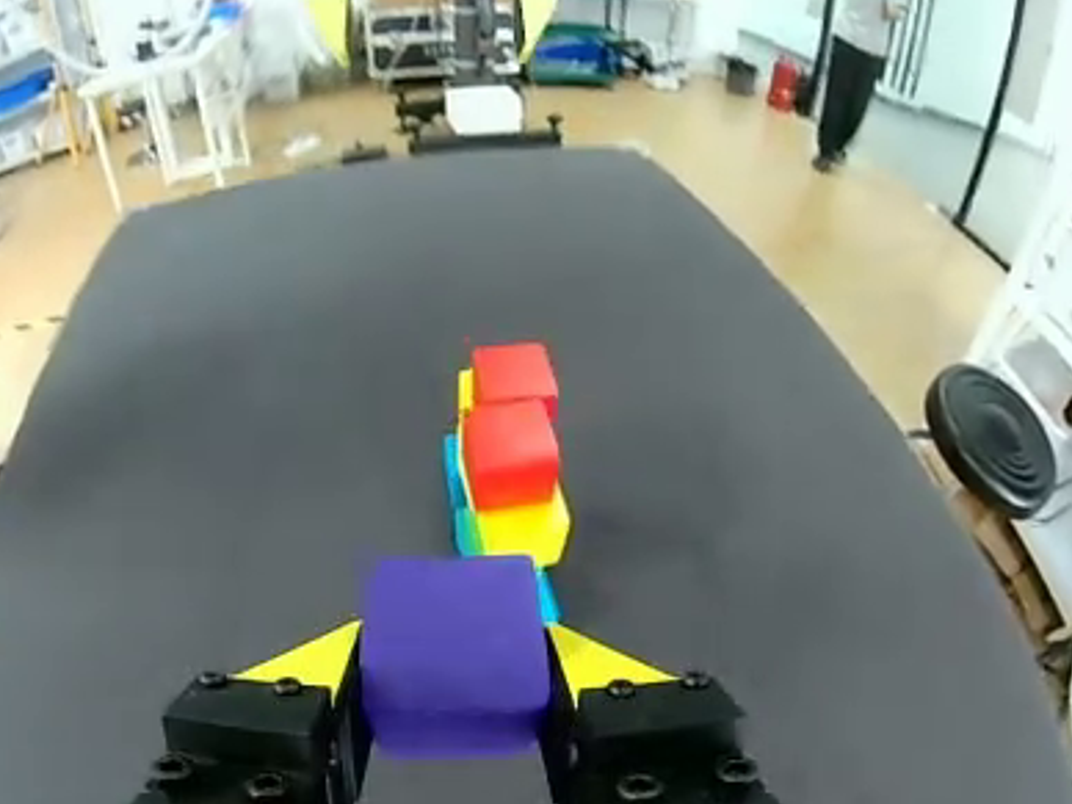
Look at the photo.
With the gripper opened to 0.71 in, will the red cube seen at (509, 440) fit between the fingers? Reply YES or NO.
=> NO
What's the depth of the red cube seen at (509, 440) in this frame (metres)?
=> 0.209 m
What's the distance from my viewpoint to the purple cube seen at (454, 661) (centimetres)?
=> 8.4 cm
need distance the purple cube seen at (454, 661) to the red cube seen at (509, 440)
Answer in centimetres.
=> 12.9 cm
